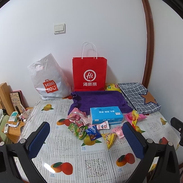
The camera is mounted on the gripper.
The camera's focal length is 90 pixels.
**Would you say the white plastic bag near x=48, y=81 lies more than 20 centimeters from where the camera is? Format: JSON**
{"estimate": true}

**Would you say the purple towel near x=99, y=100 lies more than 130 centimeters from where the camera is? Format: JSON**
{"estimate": false}

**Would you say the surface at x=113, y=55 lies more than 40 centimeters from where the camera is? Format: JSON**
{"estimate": true}

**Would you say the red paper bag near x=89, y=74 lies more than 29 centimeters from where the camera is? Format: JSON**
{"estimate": true}

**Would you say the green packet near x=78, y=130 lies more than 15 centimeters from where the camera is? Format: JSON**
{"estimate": true}

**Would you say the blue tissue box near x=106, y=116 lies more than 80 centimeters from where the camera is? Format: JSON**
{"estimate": false}

